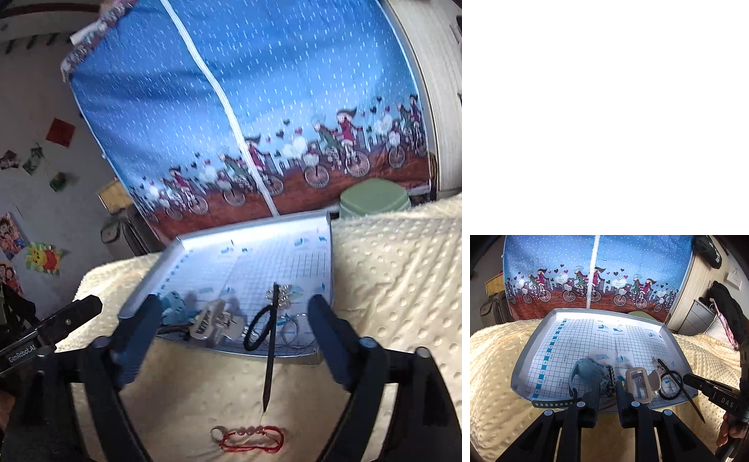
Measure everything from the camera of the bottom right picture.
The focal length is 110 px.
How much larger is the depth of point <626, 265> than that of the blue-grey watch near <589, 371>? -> 34.6 centimeters.
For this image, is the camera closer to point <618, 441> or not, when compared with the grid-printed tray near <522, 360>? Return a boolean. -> True
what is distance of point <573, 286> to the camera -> 57.3 centimeters.
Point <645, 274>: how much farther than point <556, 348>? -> 33.1 centimeters.
